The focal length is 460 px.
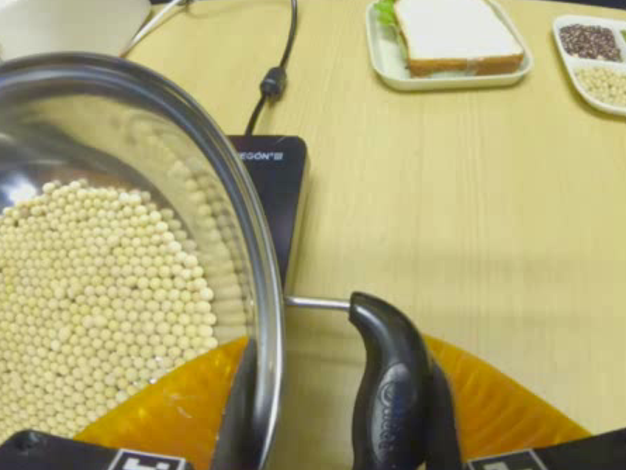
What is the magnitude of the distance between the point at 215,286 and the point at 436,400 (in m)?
0.109

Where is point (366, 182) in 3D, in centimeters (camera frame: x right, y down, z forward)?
(4.0, -4.4, 33.2)

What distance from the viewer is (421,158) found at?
33.5 centimetres

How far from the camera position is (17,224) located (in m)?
0.212

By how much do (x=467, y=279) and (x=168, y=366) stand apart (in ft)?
0.636

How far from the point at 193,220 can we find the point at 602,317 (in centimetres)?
25.7

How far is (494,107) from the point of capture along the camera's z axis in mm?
349

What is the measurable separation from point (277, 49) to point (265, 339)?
0.387m

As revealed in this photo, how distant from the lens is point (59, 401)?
0.169m

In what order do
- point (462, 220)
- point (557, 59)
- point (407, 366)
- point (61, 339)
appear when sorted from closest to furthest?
point (407, 366) < point (61, 339) < point (462, 220) < point (557, 59)

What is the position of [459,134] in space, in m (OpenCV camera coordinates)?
(0.118, -0.089, 0.341)

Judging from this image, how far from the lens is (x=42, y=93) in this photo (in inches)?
7.30

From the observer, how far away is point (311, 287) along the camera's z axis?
0.971 ft

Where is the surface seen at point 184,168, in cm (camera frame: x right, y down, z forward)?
(-5.3, -3.0, 17.8)

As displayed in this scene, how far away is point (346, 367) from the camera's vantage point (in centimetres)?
26.2

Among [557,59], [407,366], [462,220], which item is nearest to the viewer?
[407,366]

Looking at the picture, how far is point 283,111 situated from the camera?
14.90 inches

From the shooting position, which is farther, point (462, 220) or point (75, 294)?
point (462, 220)

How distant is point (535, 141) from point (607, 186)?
73mm

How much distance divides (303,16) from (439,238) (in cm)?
33.5

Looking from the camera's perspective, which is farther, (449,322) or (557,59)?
(557,59)

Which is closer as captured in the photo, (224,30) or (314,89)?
(314,89)

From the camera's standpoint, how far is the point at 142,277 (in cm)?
19.3
